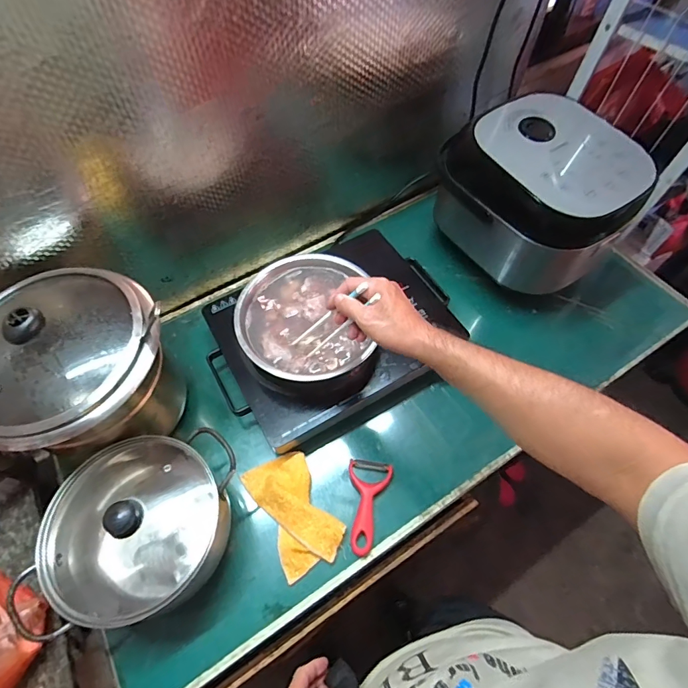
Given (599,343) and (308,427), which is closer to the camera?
(308,427)

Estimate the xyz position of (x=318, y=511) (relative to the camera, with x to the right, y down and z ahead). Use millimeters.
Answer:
(-38, 255, 620)

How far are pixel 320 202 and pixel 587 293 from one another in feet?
1.943

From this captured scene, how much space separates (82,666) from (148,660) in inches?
10.08

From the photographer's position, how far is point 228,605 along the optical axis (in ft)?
1.913

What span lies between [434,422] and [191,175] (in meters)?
0.569

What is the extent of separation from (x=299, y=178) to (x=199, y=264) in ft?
0.856

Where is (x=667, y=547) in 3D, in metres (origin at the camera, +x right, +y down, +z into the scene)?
(0.223, 0.140, 0.283)

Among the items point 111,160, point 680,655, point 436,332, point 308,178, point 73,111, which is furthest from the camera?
point 308,178

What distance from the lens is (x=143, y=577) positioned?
59.2cm

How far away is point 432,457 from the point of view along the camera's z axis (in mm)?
684

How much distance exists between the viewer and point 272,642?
58.7 centimetres

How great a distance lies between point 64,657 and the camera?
0.563m

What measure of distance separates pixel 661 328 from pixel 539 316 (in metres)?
0.246

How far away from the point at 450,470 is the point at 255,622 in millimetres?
369

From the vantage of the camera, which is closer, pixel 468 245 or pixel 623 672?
pixel 623 672

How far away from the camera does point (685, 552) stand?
268 millimetres

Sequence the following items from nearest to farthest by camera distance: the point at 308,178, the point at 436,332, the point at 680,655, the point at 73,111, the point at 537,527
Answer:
the point at 680,655 → the point at 436,332 → the point at 73,111 → the point at 308,178 → the point at 537,527

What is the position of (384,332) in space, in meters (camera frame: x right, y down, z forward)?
(0.046, -0.013, 0.466)

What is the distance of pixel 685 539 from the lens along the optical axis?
271 millimetres

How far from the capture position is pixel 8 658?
51.7 centimetres

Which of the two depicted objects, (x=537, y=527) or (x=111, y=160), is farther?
(x=537, y=527)

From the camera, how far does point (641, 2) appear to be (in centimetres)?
86.5
